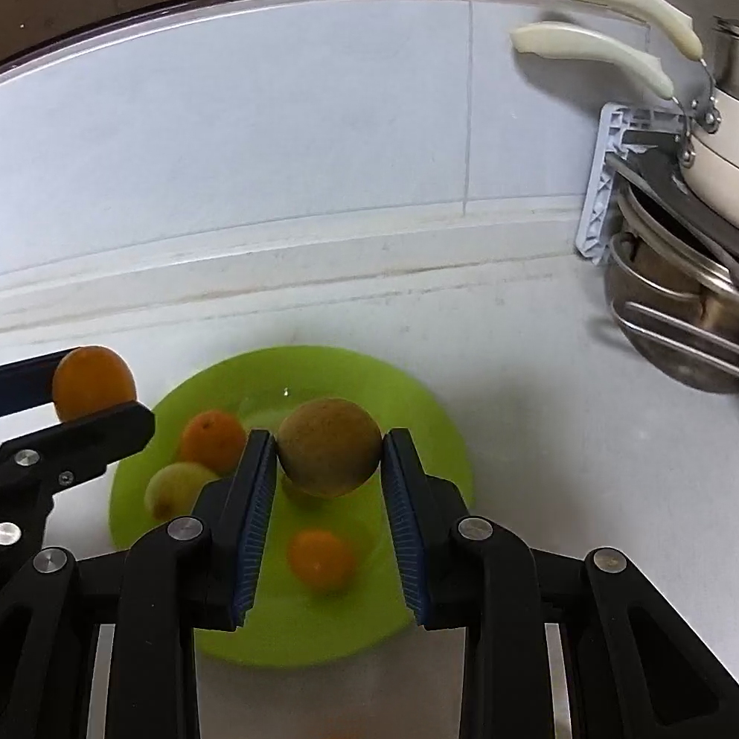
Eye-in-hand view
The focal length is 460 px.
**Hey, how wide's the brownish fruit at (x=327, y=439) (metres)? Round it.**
Around 0.03m across.

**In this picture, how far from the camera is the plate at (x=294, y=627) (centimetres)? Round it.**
Approximately 19cm.

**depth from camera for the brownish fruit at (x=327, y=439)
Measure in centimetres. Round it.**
It's roughly 11cm from the lens.

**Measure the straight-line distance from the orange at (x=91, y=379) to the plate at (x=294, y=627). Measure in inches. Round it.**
Around 6in, point to point.

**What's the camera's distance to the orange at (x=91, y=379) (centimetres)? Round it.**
The orange at (x=91, y=379) sits about 14cm away.

